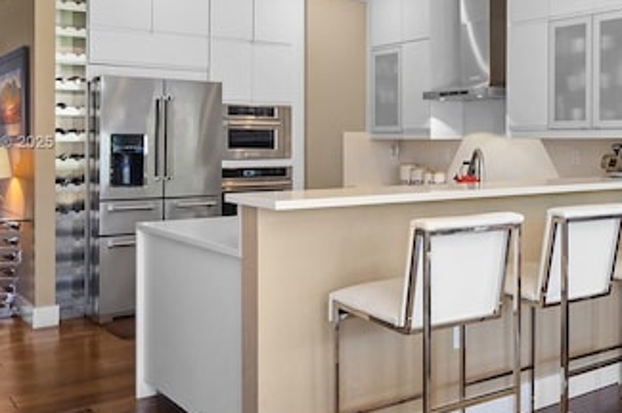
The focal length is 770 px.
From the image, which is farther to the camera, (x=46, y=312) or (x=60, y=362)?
(x=46, y=312)

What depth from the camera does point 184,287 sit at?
3.50 meters

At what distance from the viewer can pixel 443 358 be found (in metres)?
3.30

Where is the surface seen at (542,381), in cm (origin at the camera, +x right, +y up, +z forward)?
(110, -83, 360)

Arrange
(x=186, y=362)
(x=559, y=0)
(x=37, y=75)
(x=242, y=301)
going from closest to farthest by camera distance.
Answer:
(x=242, y=301)
(x=186, y=362)
(x=559, y=0)
(x=37, y=75)

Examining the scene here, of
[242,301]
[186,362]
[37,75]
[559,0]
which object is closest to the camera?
[242,301]

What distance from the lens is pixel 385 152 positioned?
699 cm

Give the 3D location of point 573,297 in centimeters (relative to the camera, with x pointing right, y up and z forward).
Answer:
(99, -35, 283)

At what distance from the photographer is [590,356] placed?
362 centimetres

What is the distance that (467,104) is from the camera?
20.1 feet

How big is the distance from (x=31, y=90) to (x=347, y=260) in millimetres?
3433

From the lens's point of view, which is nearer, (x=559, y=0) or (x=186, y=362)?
(x=186, y=362)

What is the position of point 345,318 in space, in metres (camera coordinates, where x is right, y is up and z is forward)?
(0.14, -0.43, 3.01)

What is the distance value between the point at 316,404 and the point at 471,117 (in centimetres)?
367

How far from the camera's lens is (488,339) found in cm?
341

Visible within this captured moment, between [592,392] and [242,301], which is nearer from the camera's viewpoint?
[242,301]

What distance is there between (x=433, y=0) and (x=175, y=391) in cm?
370

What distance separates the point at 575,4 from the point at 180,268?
288 cm

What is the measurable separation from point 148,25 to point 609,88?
3.39m

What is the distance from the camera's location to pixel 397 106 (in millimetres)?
6418

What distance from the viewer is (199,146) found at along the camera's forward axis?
19.4 ft

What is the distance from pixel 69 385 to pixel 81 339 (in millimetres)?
994

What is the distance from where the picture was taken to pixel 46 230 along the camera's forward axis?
562 centimetres
